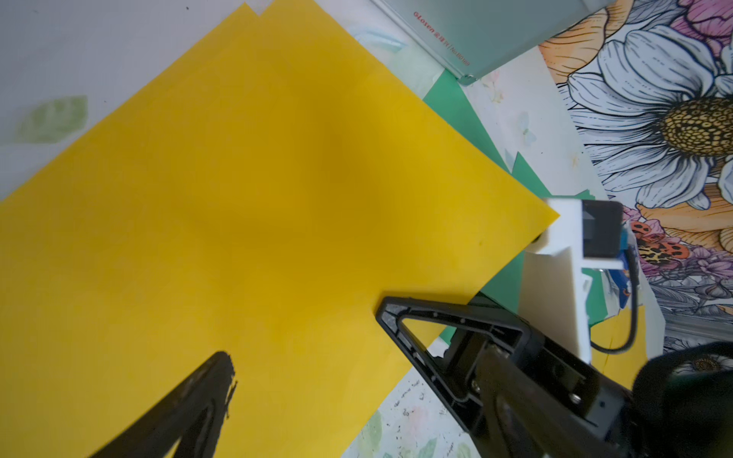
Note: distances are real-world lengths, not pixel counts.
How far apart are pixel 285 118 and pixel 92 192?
10.6cm

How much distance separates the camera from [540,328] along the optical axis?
16.2 centimetres

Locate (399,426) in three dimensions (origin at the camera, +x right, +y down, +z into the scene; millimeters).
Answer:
(33, 158, 211)

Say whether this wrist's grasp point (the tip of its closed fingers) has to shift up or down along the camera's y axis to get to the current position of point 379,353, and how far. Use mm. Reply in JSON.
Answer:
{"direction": "down", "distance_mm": 30}

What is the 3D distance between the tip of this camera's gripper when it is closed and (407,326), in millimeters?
73

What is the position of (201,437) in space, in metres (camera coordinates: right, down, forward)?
(-0.049, 0.063, 0.080)

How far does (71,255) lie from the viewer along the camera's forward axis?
12.0 centimetres

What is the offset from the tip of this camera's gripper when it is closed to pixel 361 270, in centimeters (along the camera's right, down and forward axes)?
(0.2, -2.1, 7.1)

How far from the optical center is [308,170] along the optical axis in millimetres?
172

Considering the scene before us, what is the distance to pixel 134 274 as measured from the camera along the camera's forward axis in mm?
131

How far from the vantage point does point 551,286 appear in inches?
6.12

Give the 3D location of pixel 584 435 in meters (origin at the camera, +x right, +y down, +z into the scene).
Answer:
(0.055, 0.048, 0.062)

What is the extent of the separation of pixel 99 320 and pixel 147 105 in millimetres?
105

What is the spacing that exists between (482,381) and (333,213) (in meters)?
0.12

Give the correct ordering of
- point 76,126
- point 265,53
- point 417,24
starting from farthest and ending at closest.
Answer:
point 417,24 → point 265,53 → point 76,126

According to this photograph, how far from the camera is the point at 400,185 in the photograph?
0.17 meters

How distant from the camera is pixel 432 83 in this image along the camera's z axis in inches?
10.03

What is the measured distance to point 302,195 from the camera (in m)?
0.17

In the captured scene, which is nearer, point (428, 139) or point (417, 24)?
point (428, 139)

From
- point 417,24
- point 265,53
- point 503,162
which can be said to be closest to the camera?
point 265,53

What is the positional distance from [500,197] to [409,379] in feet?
0.52

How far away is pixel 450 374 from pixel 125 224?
0.20m

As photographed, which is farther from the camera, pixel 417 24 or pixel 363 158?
pixel 417 24

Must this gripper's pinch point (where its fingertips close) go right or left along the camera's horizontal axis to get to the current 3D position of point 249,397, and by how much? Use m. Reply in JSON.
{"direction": "left", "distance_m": 0.065}

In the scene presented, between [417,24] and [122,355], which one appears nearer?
[122,355]

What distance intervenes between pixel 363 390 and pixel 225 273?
4.45 inches

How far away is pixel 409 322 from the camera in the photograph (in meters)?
0.16
